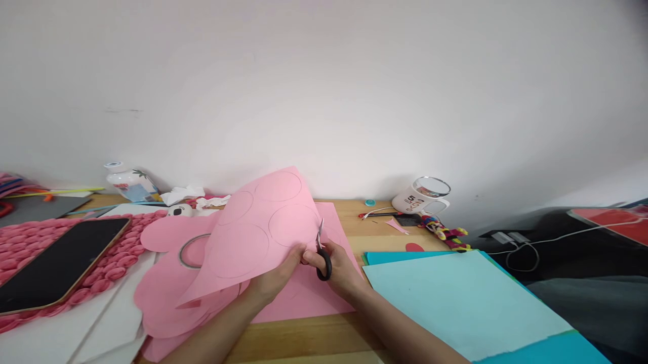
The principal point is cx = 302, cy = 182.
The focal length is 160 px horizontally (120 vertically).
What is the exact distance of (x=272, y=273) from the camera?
0.210 m

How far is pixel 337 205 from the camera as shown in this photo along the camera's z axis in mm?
474

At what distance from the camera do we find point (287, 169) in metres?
0.320

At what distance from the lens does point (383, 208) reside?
47.9 centimetres

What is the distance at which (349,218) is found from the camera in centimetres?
43.3

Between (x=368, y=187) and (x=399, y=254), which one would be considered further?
(x=368, y=187)

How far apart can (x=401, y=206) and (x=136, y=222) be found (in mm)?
629

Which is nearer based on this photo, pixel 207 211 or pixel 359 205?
pixel 207 211

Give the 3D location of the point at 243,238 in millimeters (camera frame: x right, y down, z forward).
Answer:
(-82, 103, 224)

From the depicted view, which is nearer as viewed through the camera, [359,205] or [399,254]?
[399,254]

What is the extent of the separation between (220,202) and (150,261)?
0.191 m

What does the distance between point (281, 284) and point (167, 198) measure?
1.243 feet

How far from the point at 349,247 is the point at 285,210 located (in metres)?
0.204

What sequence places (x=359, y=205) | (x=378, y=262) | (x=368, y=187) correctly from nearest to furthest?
(x=378, y=262)
(x=359, y=205)
(x=368, y=187)

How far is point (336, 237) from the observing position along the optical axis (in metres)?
0.369

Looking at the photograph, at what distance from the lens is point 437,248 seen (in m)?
0.378

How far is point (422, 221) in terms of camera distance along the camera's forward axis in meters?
0.438

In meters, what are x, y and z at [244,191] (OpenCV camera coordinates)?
(-0.113, 0.020, 0.311)

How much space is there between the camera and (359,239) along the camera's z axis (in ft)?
1.226

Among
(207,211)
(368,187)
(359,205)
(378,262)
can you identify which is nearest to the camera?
(378,262)

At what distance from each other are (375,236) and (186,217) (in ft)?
1.424

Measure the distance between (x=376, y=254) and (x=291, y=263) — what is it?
0.220 m

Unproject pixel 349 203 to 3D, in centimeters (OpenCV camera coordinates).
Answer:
(14.0, 8.0, 48.8)
